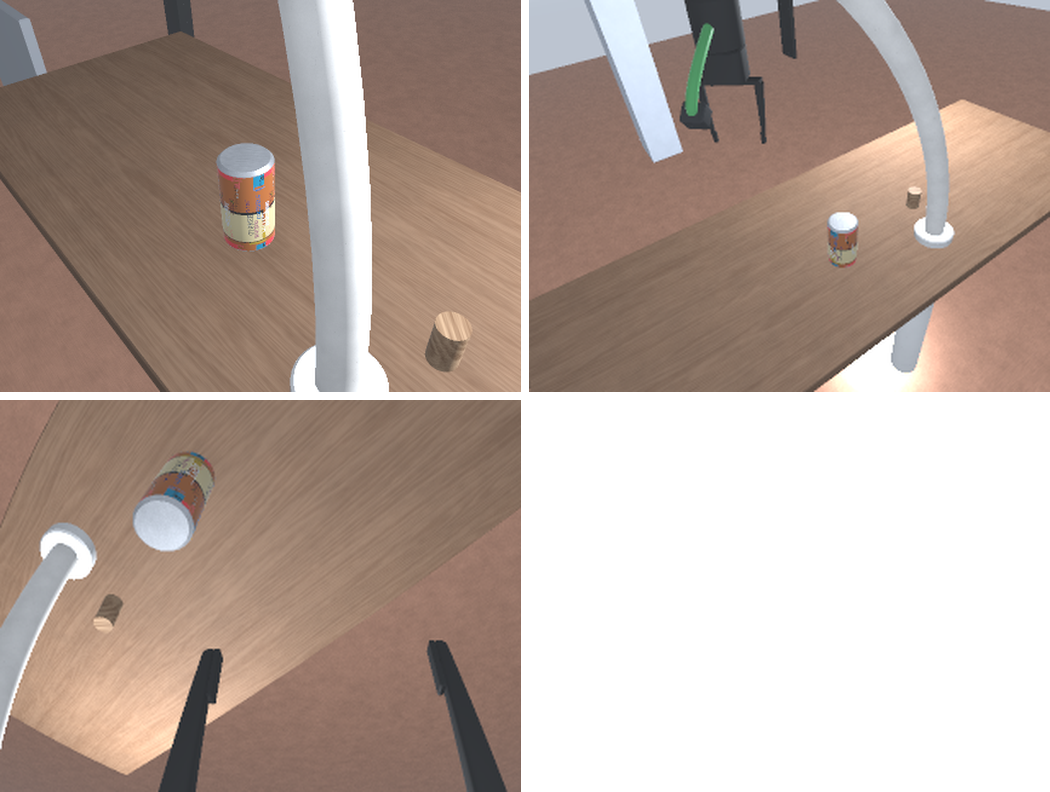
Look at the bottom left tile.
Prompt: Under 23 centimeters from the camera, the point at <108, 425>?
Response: no

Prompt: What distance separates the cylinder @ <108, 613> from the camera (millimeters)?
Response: 628 millimeters

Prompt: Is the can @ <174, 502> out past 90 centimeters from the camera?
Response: no

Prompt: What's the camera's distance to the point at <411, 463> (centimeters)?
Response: 47.4 centimeters

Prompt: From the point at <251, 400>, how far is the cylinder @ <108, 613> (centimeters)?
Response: 37.4 centimeters

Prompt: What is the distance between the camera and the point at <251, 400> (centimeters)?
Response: 44.7 centimeters

